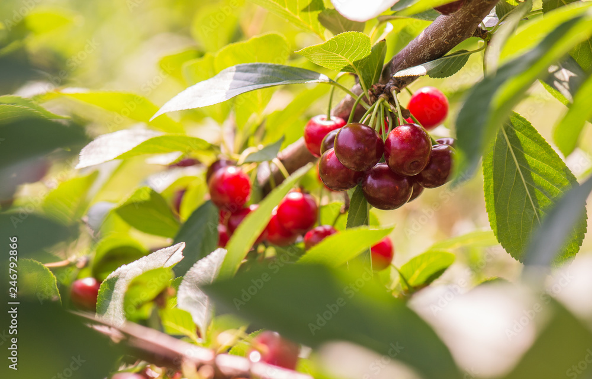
Longest side of the green leaf at pixel <239, 84> — how long?
=> about 2.8 in
the depth at the green leaf at pixel <239, 84>?
=> about 8.9 in
How wide is the cherry at pixel <407, 149>, so I know how far to open the claw?
=> about 0.8 in
Please give distance of the cherry at pixel <407, 149> from the serrated green leaf at pixel <524, 186>.
=> about 2.2 in
The serrated green leaf at pixel <524, 186> width?
=> about 1.4 in
length the cluster of cherries at pixel <396, 150> please
=> about 2.0 in
